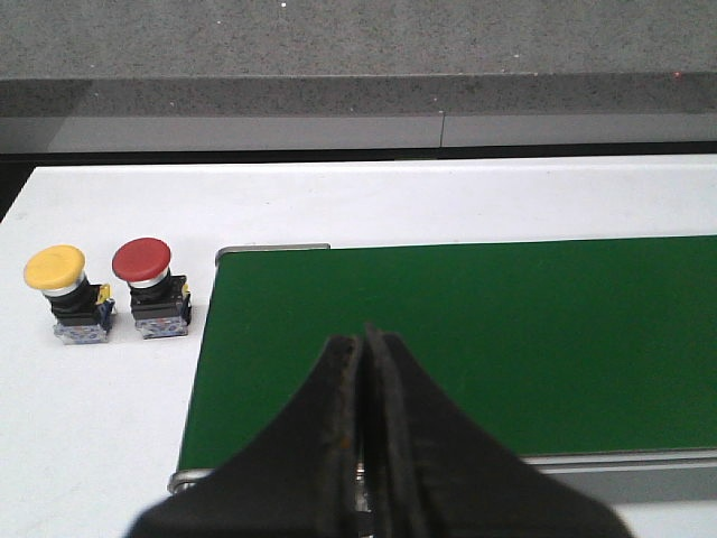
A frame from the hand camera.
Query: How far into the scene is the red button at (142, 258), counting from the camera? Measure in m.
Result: approximately 0.374 m
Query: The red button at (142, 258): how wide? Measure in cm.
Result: approximately 3.7 cm
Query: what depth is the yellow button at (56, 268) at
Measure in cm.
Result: approximately 37.0 cm
